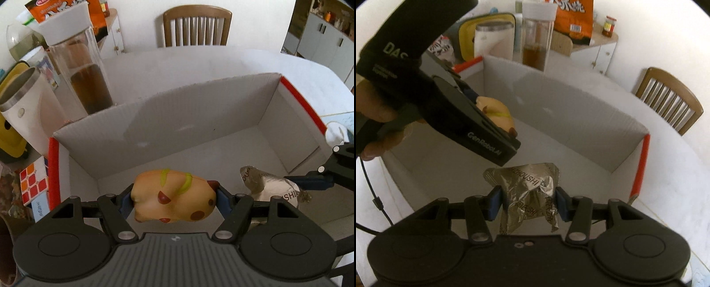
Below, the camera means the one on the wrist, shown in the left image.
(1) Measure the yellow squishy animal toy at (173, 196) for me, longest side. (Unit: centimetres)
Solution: 6.2 cm
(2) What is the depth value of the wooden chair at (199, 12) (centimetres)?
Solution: 70.0 cm
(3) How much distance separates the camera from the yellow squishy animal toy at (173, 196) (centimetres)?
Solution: 10.8 cm
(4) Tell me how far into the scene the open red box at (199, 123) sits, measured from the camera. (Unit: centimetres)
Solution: 19.7 cm
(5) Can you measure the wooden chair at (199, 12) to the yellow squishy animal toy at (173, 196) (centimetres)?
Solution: 100.5 cm
